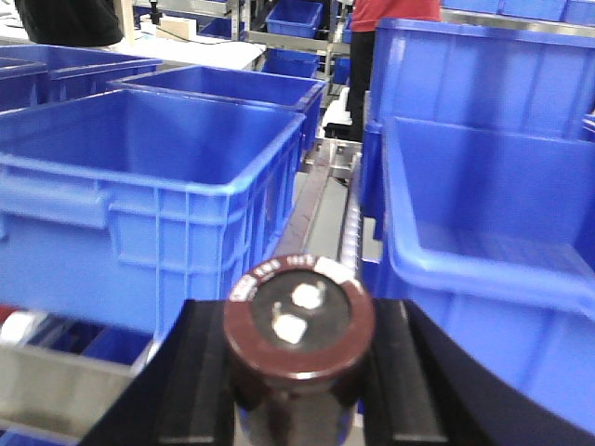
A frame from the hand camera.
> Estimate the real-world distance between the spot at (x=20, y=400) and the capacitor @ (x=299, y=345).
433 millimeters
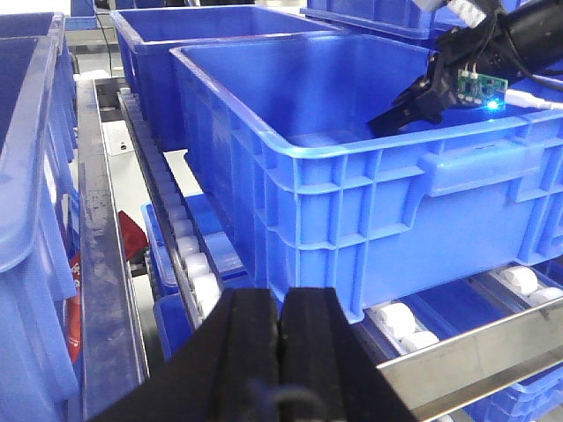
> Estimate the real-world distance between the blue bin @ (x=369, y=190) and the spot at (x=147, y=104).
441 millimeters
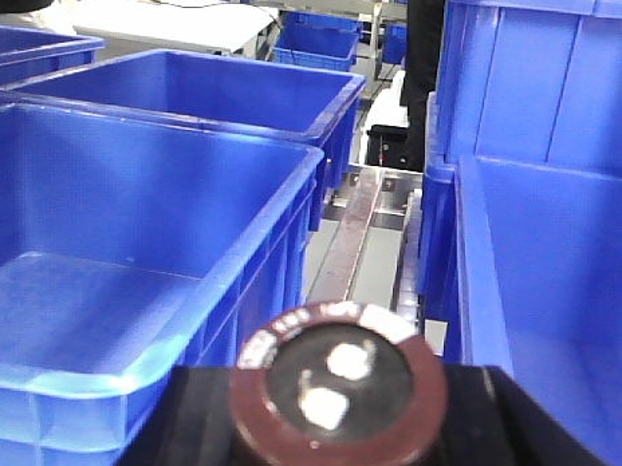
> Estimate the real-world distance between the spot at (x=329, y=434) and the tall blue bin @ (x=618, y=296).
568 millimeters
